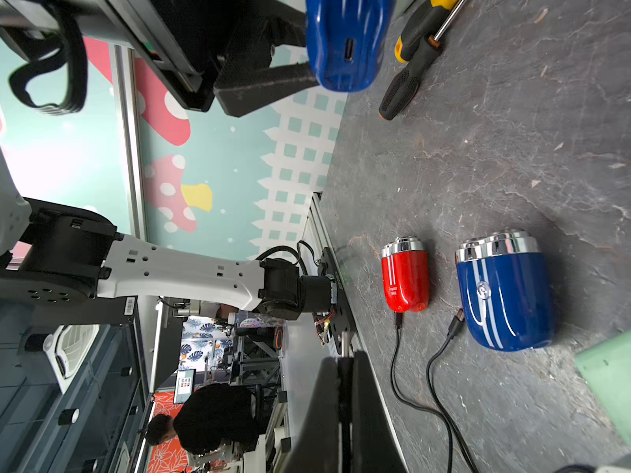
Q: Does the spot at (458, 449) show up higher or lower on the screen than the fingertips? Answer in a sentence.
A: In the image, the spot at (458, 449) appears lower than the fingertips.
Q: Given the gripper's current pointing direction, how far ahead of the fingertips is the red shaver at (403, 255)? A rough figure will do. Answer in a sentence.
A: Moving straight along its axis, the tool tip reaches the level of the red shaver at (403, 255) after 6 in.
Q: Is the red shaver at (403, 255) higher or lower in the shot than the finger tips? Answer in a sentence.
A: In the shot, the red shaver at (403, 255) appears higher than the finger tips.
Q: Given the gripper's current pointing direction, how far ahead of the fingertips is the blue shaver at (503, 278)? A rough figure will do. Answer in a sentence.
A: Moving straight along its axis, the tool tip reaches the level of the blue shaver at (503, 278) after 3 in.
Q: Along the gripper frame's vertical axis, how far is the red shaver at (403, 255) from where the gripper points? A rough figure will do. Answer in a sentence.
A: For the arm to point straight at the red shaver at (403, 255), its up/down shift in the gripper's frame is 2 in down.
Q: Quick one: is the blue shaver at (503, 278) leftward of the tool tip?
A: No.
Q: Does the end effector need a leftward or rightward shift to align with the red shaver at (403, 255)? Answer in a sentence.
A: To line up with the red shaver at (403, 255), the gripper must shift right.
